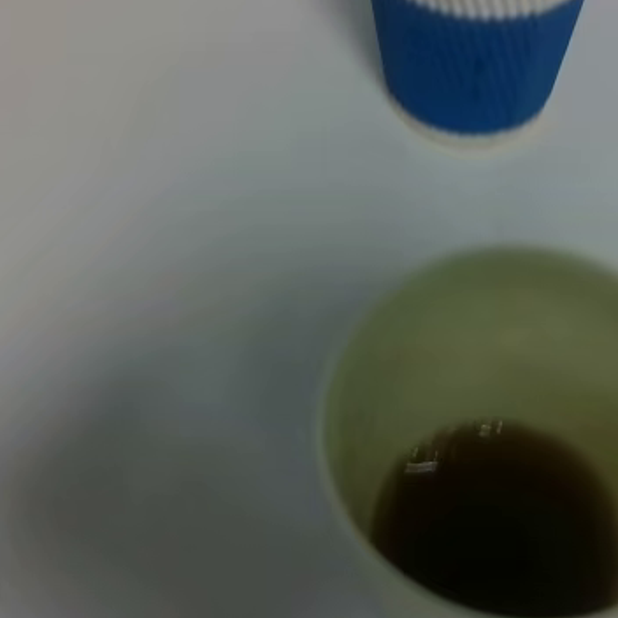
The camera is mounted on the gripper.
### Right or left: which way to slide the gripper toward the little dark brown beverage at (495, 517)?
Hmm, right.

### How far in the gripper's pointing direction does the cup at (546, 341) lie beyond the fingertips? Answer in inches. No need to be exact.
About 5 inches along the axis.

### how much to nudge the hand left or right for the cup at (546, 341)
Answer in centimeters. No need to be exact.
Should be 3 centimeters right.

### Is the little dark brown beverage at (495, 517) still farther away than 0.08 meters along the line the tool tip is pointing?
Yes

